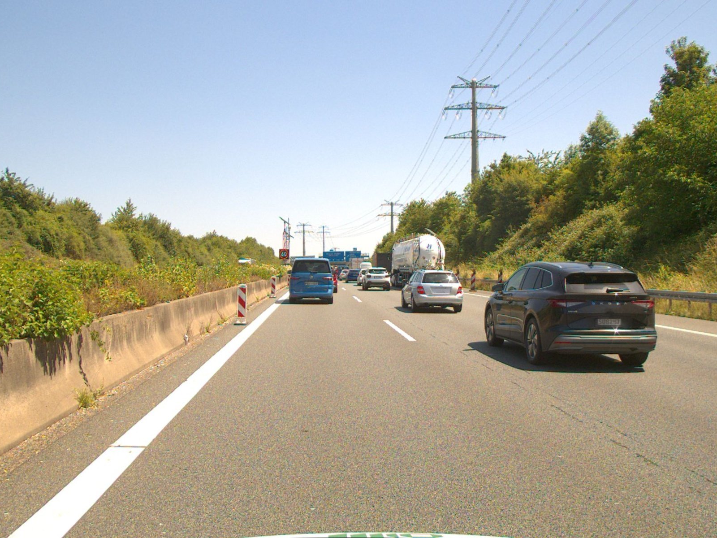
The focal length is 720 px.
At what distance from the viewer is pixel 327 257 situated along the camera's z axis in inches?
1220

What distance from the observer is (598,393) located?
29.1 feet

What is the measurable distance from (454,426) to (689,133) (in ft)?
114

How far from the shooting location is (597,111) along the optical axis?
6000 cm

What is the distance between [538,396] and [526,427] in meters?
1.76

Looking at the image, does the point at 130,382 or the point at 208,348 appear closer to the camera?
the point at 130,382

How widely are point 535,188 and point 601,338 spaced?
2622 inches

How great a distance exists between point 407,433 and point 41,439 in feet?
10.7

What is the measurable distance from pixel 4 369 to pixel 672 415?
21.3 feet

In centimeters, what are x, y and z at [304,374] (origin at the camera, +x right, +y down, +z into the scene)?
(-77, 143, 1026)

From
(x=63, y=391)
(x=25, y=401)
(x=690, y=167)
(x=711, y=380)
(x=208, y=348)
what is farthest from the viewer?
(x=690, y=167)

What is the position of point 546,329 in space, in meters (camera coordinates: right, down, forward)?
(2.91, 0.90, 11.27)

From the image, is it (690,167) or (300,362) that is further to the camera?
(690,167)

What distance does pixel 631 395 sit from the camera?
8.83m

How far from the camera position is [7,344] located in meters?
5.83

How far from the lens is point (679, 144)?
35.5 meters

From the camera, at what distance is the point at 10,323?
20.1ft

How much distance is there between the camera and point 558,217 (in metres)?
61.8

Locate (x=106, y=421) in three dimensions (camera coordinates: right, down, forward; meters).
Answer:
(-2.47, 1.42, 7.05)

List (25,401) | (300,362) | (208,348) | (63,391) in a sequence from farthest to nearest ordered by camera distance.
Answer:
(208,348), (300,362), (63,391), (25,401)

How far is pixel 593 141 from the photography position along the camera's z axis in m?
59.9

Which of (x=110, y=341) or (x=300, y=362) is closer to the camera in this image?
(x=110, y=341)

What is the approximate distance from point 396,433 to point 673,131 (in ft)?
109
